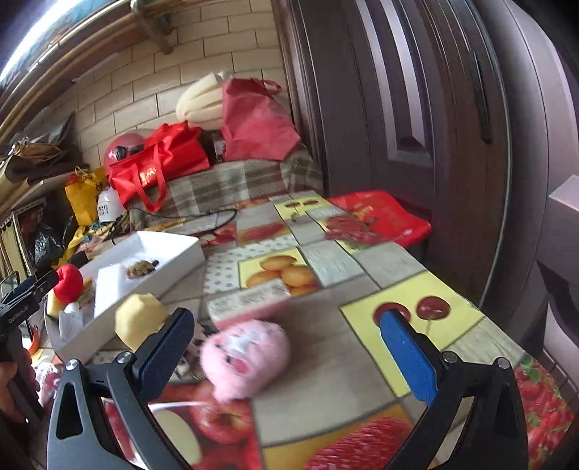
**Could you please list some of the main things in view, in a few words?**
Tablecloth, tray, plush items, bags, door, gripper.

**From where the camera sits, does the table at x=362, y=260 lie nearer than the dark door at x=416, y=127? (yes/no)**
Yes

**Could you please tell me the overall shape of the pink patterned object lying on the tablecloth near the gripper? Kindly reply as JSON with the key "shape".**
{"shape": "round"}

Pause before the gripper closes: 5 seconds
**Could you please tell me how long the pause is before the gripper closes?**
The pause before the gripper closes is 5 seconds.

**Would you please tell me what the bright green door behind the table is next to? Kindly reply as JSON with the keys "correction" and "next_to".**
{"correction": "the door is dark brown, not bright green", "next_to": "a light brick wall"}

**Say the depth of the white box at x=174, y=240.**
0.383 metres

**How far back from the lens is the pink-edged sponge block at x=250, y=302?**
0.186 metres

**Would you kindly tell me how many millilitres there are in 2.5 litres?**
There are 2500 millilitres in 2.5 litres.

